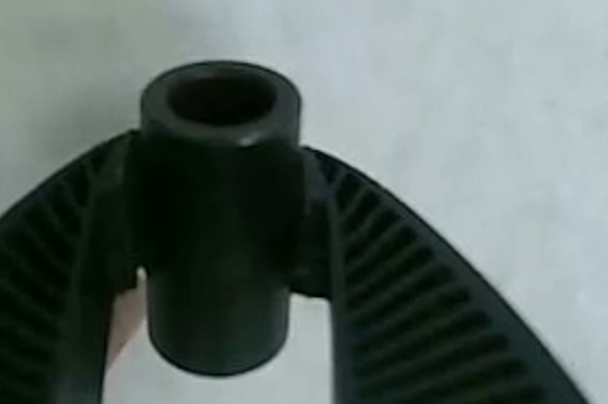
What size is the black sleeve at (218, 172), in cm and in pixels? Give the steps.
Actual size ≈ 4.1 cm
Opposite edges: (218, 61), (218, 376)
Size in the image = 376 - 61 = 315 px
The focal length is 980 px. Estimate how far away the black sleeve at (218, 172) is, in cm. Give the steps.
Depth = focal length × actual size / size in the image = 980 × 4.1 / 315 = 12.8 cm
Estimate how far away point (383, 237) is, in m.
0.111
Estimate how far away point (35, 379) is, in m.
0.091
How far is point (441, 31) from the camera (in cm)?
14.4
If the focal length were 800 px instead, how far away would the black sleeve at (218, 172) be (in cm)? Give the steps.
Depth = focal length × actual size / size in the image = 800 × 4.1 / 315 = 10.4 cm
